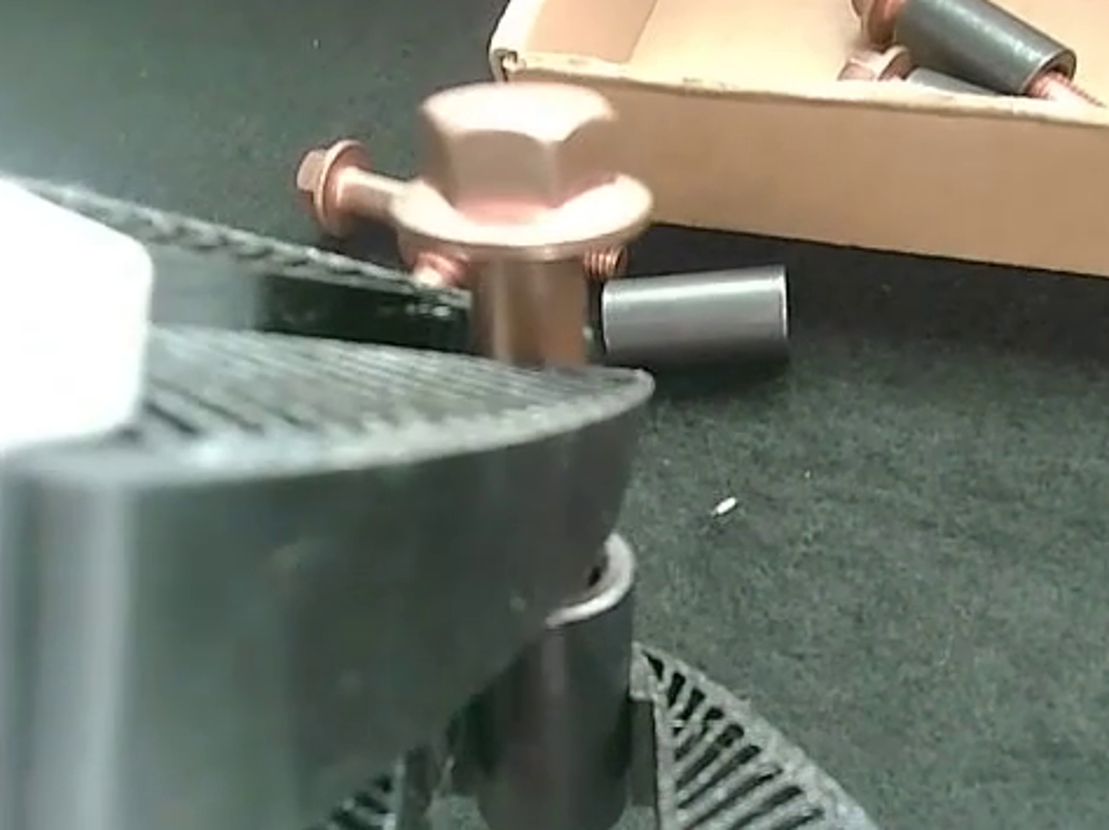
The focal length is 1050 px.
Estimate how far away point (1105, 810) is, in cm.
16.1
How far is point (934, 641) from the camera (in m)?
0.18
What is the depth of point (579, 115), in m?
0.08
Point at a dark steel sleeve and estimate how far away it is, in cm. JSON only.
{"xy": [958, 33], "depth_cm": 21.8}
